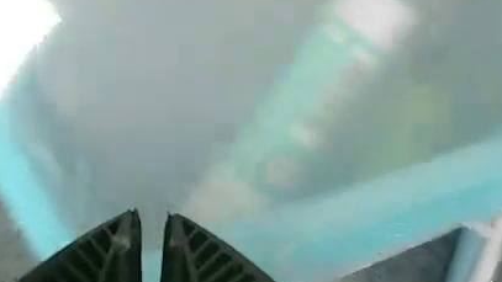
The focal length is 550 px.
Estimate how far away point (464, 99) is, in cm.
16.1
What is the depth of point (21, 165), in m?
0.162
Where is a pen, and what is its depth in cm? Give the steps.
Location: (473, 273)
Edges: (451, 267), (492, 281)
Span in pixels = √((492 − 451)² + (281 − 267)²) = 43 px
Actual span ≈ 1.4 cm
Distance from the camera = focal length × actual span ÷ span in pixels = 550 × 1.4 ÷ 43 = 17.9 cm
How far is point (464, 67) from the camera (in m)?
0.158
